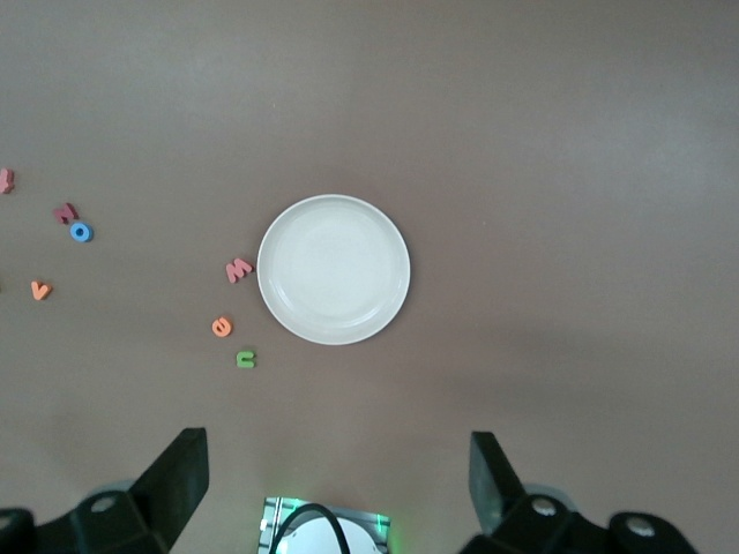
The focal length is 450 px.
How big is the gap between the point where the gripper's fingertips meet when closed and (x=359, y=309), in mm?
448

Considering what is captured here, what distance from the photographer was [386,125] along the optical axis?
1.843 ft

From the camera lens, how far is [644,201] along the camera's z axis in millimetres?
575

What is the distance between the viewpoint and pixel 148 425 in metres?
0.664

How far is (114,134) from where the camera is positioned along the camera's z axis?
22.50 inches

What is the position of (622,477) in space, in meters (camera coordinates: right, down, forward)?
(0.375, 0.298, 0.663)

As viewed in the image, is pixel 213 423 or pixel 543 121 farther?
pixel 213 423

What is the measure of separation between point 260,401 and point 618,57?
25.77 inches

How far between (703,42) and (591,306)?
0.345 meters

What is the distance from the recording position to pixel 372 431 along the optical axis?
658 mm

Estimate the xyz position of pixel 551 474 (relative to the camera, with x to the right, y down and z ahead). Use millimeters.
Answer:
(268, 294, 665)

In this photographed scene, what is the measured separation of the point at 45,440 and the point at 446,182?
0.703 m

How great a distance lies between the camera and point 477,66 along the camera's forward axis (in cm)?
54.4

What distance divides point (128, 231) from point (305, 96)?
11.74 inches

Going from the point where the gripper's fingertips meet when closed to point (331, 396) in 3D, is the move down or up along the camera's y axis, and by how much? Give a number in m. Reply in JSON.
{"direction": "down", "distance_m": 0.111}

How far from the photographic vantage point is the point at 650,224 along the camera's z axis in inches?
22.90

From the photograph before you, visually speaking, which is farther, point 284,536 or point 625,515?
point 284,536

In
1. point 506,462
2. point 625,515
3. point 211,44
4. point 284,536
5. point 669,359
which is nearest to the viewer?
point 625,515

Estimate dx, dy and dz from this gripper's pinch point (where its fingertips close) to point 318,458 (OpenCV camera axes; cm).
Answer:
(-7.1, 21.1, 50.7)

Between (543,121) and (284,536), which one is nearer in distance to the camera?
(543,121)

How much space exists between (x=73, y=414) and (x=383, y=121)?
62.0cm

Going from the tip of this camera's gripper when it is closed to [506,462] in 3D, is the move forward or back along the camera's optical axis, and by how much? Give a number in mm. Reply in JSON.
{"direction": "back", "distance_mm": 37}

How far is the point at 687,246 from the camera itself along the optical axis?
58.7 cm

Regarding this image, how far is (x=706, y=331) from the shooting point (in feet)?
2.005

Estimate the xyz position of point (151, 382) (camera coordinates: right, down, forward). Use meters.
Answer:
(-0.322, 0.152, 0.648)

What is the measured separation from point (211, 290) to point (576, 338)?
50.9cm

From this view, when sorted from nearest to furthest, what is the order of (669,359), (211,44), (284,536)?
(211,44), (669,359), (284,536)
